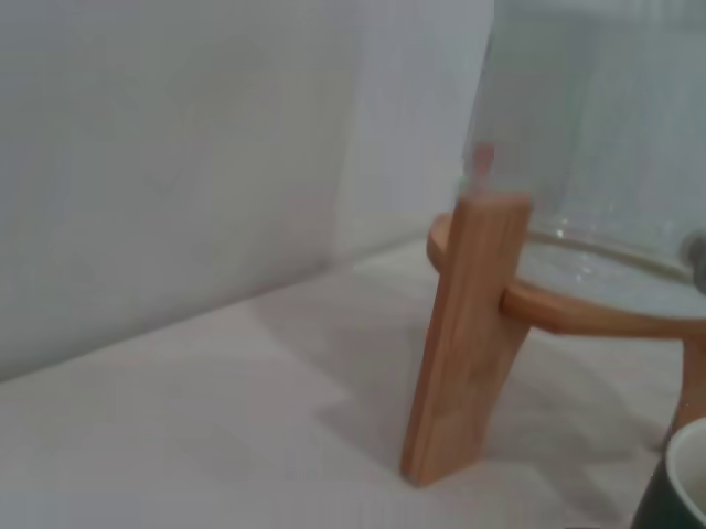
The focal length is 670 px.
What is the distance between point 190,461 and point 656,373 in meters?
0.307

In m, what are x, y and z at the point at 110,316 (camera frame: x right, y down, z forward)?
(-0.132, 0.028, 0.380)

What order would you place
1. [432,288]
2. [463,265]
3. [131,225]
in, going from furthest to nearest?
[432,288], [131,225], [463,265]

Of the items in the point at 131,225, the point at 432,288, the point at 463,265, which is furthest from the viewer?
the point at 432,288

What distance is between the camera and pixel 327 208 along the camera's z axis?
1.606 feet

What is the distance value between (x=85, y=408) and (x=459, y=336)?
7.13 inches

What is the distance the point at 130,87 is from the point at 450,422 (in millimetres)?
221

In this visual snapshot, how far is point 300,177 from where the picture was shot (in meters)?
0.454

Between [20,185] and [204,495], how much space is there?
163 millimetres

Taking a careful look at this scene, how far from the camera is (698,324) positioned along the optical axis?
0.278 m

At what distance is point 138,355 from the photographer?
1.209 ft

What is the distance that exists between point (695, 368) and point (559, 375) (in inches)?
4.30

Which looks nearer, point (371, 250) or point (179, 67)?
point (179, 67)

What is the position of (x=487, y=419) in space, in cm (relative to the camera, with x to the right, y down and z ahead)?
(6.5, 7.0, 31.2)

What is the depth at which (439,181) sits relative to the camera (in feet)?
1.950

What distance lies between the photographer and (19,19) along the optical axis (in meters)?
0.281

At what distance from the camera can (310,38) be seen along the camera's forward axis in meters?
0.411

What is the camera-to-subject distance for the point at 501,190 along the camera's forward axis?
264mm

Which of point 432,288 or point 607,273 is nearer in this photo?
point 607,273

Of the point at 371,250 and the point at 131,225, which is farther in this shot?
the point at 371,250

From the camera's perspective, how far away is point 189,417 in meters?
0.328

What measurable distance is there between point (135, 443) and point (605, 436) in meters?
0.243

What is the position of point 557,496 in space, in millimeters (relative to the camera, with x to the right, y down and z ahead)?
(99, 107, 317)
